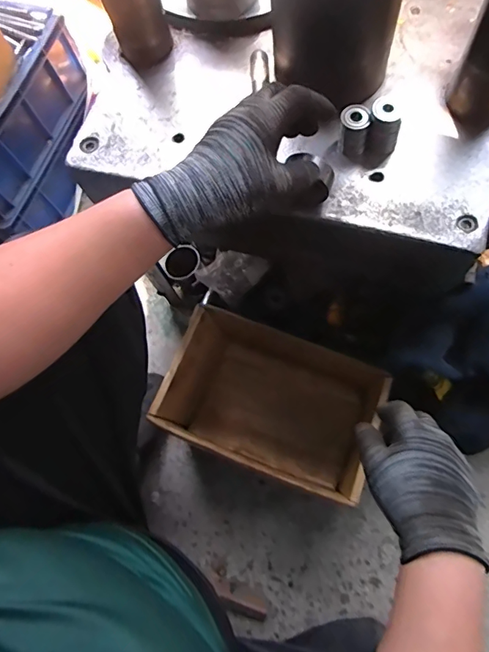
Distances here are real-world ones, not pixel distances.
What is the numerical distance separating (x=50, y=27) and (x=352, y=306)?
2.370 feet

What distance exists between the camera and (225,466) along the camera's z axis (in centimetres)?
80.3

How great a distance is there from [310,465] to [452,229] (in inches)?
18.68

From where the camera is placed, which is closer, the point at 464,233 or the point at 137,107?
the point at 464,233

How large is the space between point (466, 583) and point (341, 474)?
1.343 feet

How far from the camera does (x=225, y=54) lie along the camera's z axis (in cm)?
51.9

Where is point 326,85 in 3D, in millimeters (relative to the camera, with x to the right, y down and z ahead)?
(88, -256, 450)

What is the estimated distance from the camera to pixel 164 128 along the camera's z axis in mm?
496

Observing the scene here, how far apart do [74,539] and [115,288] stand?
206mm

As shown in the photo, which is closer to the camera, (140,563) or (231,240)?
(140,563)

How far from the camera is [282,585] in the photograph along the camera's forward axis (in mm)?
741

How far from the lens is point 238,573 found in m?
0.749

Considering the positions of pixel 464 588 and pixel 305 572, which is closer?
pixel 464 588

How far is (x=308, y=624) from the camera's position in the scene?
716 millimetres

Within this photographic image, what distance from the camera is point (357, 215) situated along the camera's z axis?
442 millimetres

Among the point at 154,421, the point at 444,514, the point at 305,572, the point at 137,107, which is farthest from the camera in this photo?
the point at 305,572

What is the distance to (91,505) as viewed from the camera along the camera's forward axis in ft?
1.514

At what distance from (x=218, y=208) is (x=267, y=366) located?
0.524m

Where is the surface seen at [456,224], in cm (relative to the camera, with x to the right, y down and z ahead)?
(21.3, -10.3, 42.8)

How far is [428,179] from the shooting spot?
44.4 centimetres

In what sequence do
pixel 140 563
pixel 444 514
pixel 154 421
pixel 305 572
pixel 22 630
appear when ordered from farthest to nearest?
pixel 305 572 > pixel 154 421 > pixel 140 563 > pixel 444 514 > pixel 22 630

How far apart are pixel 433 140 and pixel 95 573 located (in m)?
0.507

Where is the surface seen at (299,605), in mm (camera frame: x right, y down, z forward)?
(89, 429, 728)
